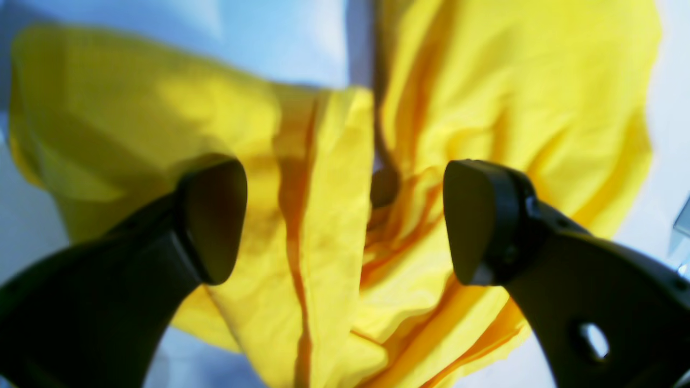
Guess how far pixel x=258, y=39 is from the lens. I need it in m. 0.129 metres
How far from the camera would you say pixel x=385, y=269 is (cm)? 18.8 centimetres
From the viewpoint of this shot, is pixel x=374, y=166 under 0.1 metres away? no
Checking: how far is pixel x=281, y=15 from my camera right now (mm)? 129 millimetres
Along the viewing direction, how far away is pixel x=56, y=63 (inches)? 3.7 inches
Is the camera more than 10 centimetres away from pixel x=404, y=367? yes
